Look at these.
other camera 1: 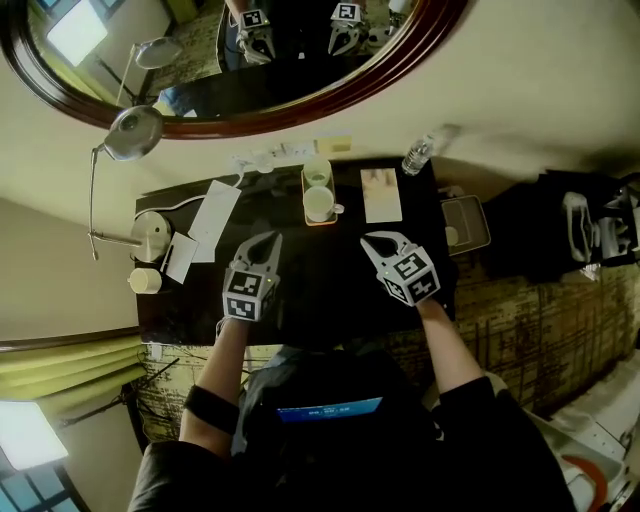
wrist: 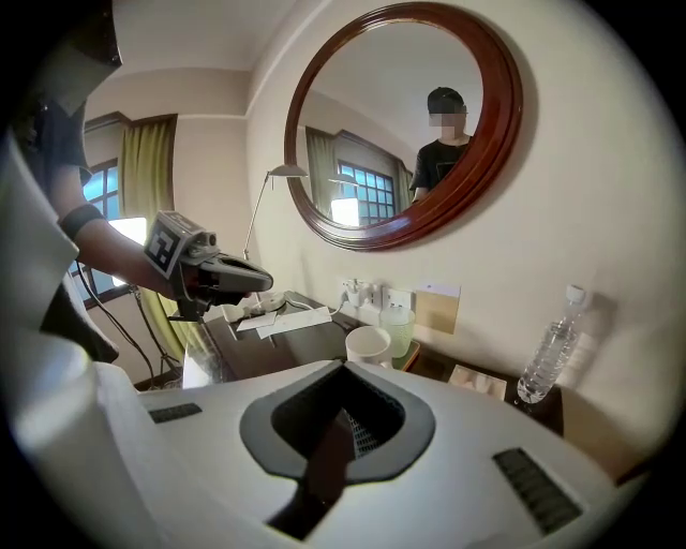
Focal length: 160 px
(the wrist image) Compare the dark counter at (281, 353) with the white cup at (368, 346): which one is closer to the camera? The white cup.
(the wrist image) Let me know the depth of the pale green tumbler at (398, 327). 29.8 centimeters.
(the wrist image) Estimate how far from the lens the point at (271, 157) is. 73.9 centimeters.
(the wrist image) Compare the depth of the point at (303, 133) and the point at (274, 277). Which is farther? The point at (274, 277).
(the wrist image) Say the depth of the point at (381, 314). 35.4 centimeters.
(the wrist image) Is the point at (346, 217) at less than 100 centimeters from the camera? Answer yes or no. Yes.
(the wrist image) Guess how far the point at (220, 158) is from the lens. 90.1 centimeters.
